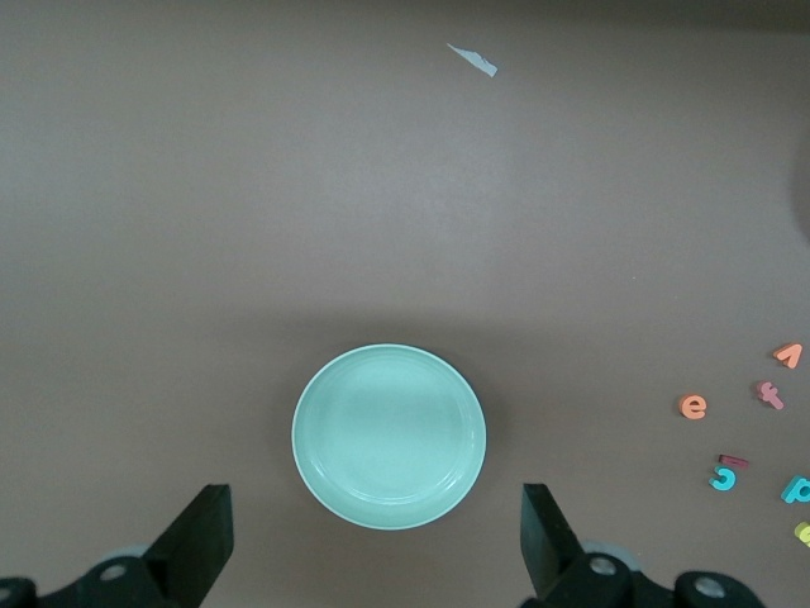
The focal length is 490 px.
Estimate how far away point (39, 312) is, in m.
0.513
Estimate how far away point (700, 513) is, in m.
0.528
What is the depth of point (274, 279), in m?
0.505
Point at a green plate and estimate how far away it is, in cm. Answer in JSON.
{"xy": [389, 430], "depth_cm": 51.9}
